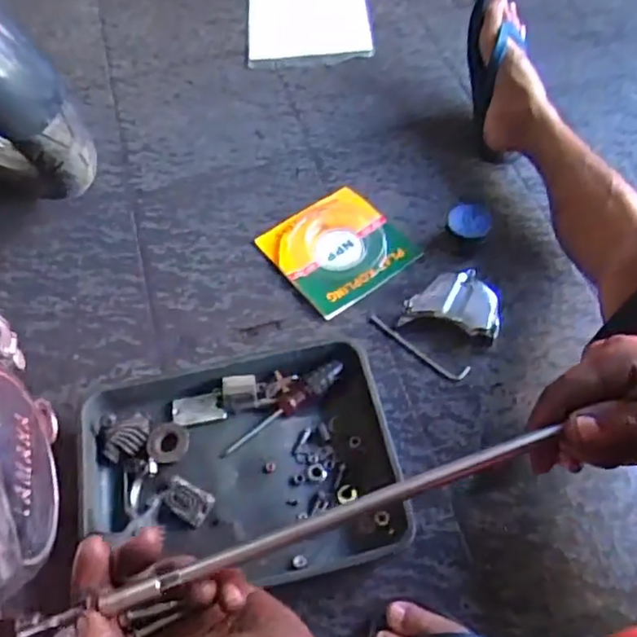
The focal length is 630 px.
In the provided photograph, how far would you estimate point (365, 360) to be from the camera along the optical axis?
2.619 feet

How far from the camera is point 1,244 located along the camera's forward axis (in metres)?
0.946

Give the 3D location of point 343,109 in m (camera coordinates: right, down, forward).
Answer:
(0.042, -0.353, 1.056)

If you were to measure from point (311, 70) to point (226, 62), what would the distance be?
160 millimetres

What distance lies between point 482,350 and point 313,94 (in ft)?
1.825

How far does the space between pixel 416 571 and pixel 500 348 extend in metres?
0.301

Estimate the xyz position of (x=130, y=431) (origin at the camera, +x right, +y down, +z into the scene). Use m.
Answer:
(-0.226, 0.136, 0.754)

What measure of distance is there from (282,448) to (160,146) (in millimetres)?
574

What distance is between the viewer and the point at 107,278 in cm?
91.1

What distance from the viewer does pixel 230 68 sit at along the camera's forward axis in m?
1.139

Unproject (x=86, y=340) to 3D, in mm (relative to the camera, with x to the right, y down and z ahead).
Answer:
(-318, 31, 860)

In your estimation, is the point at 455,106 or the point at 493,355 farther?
the point at 455,106

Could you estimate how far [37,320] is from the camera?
34.50 inches

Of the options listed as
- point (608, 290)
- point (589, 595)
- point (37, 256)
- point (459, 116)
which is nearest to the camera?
point (589, 595)

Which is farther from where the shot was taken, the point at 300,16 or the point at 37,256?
the point at 300,16

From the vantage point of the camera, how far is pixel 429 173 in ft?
3.255

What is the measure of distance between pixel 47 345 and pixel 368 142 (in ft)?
1.897

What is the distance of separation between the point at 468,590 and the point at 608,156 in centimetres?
69.8

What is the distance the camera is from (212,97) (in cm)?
110.4

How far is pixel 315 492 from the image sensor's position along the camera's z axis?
732 mm

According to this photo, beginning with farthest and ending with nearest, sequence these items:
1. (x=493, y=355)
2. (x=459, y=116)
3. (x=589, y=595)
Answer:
(x=459, y=116) → (x=493, y=355) → (x=589, y=595)

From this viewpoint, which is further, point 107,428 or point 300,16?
point 300,16

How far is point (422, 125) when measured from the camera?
3.444 ft
